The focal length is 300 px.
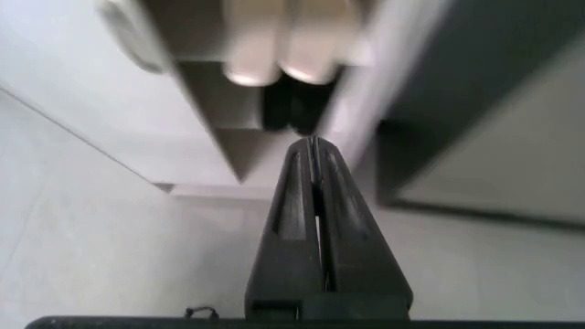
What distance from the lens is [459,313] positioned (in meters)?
0.734

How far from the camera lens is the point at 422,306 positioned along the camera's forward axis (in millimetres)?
743

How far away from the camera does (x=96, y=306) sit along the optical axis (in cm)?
77.4
